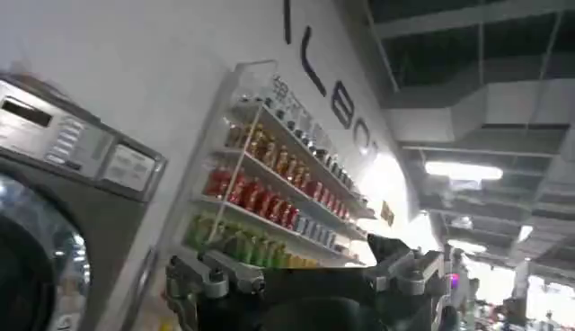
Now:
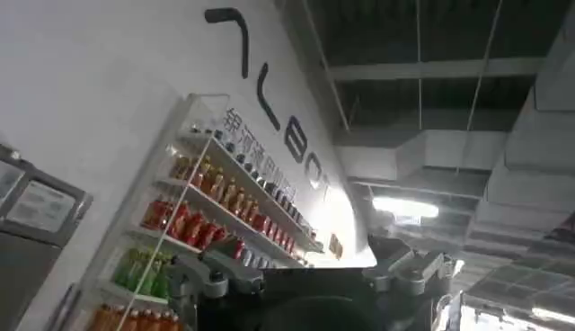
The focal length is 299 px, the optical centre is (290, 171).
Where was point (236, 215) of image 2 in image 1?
[289, 181]
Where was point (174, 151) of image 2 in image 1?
[227, 122]
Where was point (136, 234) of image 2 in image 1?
[199, 201]
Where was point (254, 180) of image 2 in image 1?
[305, 147]
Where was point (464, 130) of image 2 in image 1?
[536, 80]
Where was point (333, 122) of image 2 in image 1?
[381, 85]
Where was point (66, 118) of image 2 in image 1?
[131, 96]
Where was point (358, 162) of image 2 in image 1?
[410, 125]
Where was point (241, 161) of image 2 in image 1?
[291, 128]
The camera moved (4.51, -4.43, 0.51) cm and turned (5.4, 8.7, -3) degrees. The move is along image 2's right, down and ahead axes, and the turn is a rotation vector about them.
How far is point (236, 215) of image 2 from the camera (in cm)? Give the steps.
Match in image 1: (289, 181)
Lens distortion: small
Corrected for the turn = (289, 181) rotated by (-5.4, -8.7, 3) degrees = (242, 208)
Shift in y = 208 − 215 = -7 px, too small to triangulate
Depth ≈ 223.9 cm
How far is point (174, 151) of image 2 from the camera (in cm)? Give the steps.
Match in image 1: (227, 122)
Lens distortion: small
Corrected for the turn = (227, 122) rotated by (-5.4, -8.7, 3) degrees = (181, 145)
Shift in x = 181 − 174 = 7 px, too small to triangulate
Depth ≈ 191.6 cm
